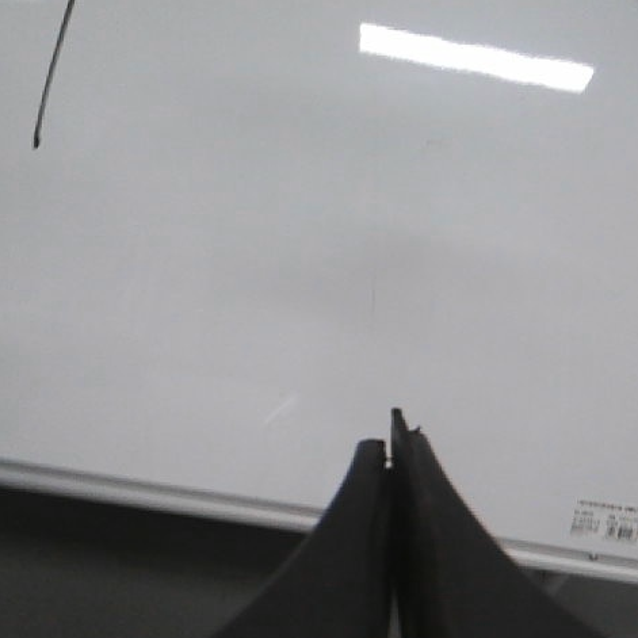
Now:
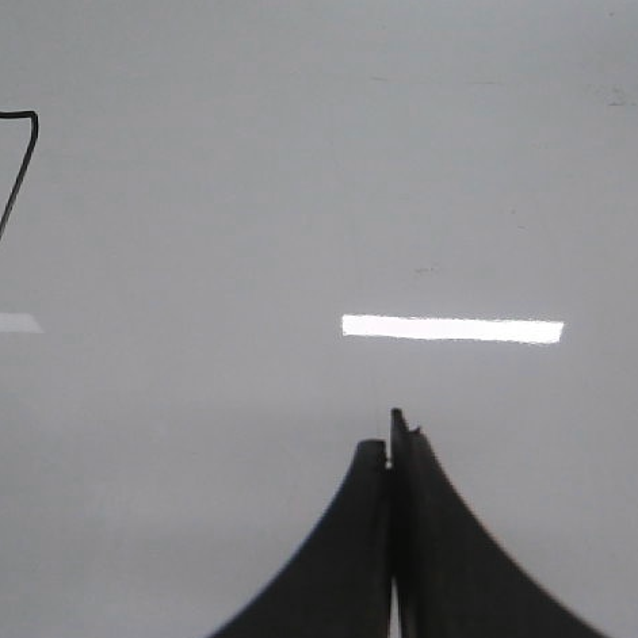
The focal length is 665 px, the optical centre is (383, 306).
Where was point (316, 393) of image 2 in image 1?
[330, 233]
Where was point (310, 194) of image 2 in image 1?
[341, 53]
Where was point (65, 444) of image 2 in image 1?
[125, 246]
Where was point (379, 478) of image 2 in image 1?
on the gripper
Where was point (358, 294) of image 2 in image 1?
[374, 154]
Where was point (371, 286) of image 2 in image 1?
[387, 149]
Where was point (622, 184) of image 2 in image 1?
[627, 84]
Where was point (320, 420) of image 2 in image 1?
[332, 255]
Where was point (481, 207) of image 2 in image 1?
[495, 89]
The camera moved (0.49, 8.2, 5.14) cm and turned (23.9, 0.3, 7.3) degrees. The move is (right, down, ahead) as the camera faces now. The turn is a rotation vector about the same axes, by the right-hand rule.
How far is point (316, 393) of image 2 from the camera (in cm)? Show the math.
Match in image 1: (330, 233)
Lens distortion: small
Without the rotation = (330, 233) rotated by (-23.9, -0.3, -7.3) degrees = (333, 525)
Disparity in y = 525 - 393 = 132 px
Pixels from centre = 525 - 306 = 219 px
Depth = (focal length · move down - pixels from centre · move ahead) / disparity = (665 · 8.2 - 219 · 5.14) / 132 = (5453 - 1125.66) / 132 = 4327.34 / 132 = 32.8 cm
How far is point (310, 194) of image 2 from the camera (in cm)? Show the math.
Match in image 1: (341, 53)
Lens distortion: small
Without the rotation = (341, 53) rotated by (-23.9, -0.3, -7.3) degrees = (328, 348)
Disparity in y = 348 - 194 = 154 px
Pixels from centre = 348 - 306 = 42 px
Depth = (focal length · move down - pixels from centre · move ahead) / disparity = (665 · 8.2 - 42 · 5.14) / 154 = (5453 - 215.88) / 154 = 5237.12 / 154 = 34.0 cm
